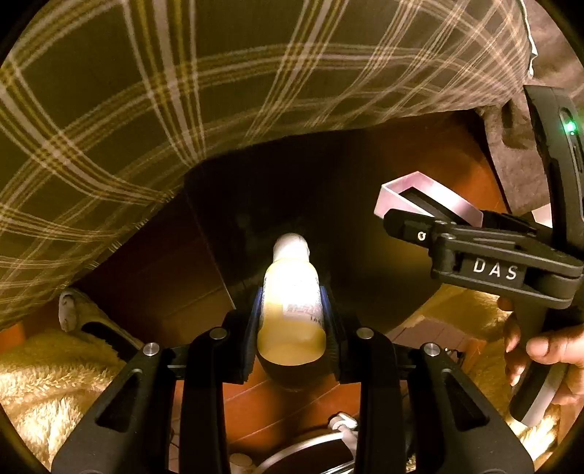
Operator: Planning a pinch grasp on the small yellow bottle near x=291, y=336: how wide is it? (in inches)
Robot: Probably around 1.1 inches.
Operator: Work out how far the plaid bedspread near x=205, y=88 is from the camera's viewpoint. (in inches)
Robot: Depth: 2.0 inches.
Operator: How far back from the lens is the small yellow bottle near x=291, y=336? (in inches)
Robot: The depth is 3.4 inches.
